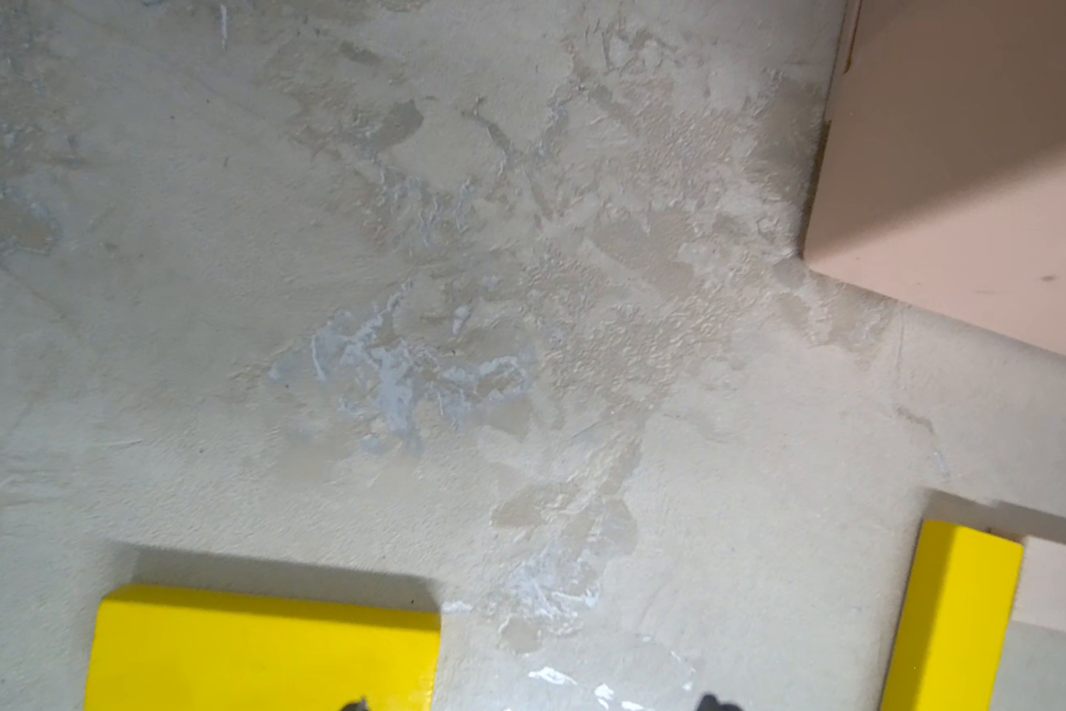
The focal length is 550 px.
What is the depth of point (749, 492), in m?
0.194
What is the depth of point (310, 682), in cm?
15.6
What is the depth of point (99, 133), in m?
0.160
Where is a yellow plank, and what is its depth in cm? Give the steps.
Position in the image: (195, 654)
Endpoints: (92, 648), (435, 671)
Apparent span = √((435 − 92)² + (671 − 648)²) = 344 px
Physical span ≈ 9.0 cm
Distance from the camera = focal length × physical span ÷ apparent span = 550 × 9.0 ÷ 344 = 14.4 cm
